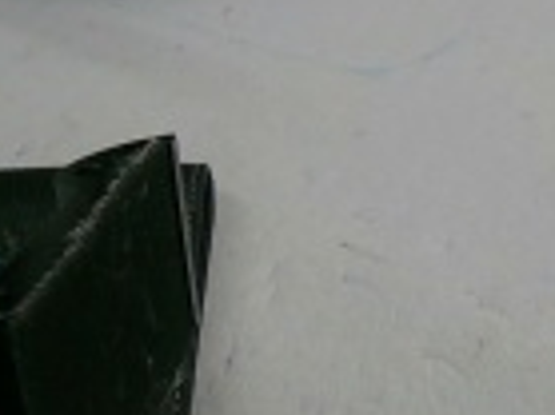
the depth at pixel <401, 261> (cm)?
Roughly 21.6 cm.

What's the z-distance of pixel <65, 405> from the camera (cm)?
Roughly 8.2 cm.

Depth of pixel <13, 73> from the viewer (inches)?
Roughly 11.1 in.

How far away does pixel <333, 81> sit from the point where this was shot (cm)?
Roughly 26.7 cm.

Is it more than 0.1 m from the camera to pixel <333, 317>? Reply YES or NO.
YES.

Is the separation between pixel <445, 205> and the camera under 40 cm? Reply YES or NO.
YES.

